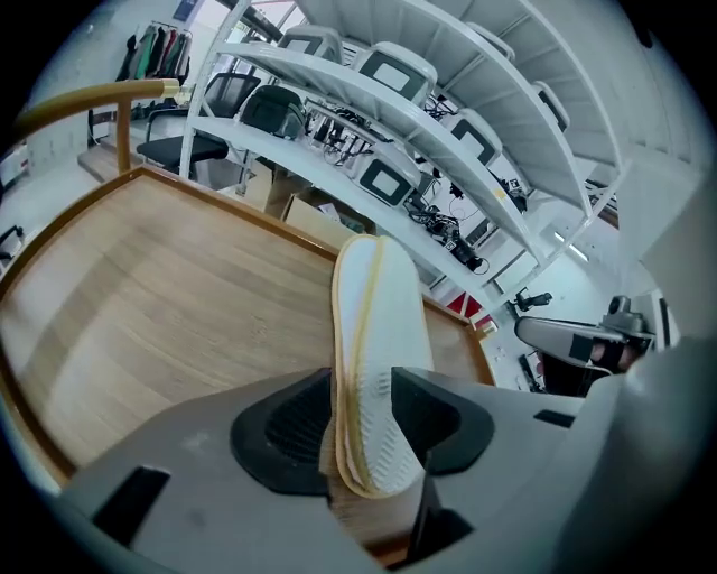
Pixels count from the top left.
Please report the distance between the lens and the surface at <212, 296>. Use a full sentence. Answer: The surface at <212, 296> has a depth from the camera of 11.1 centimetres.
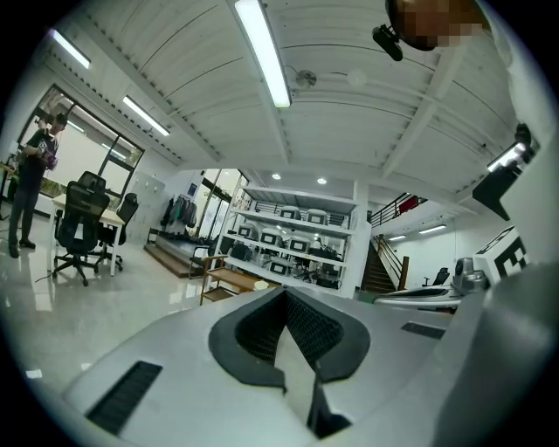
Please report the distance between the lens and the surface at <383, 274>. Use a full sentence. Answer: The surface at <383, 274> has a depth from the camera of 399.2 centimetres.
